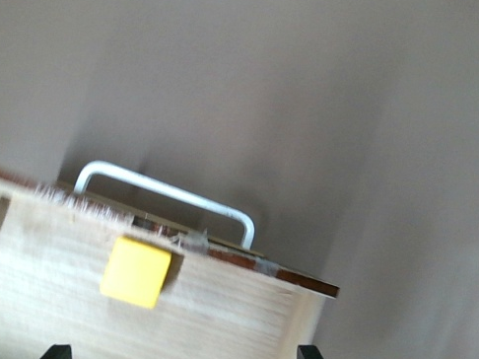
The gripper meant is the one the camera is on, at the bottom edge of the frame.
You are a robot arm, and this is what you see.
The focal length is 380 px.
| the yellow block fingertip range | 178 millimetres |
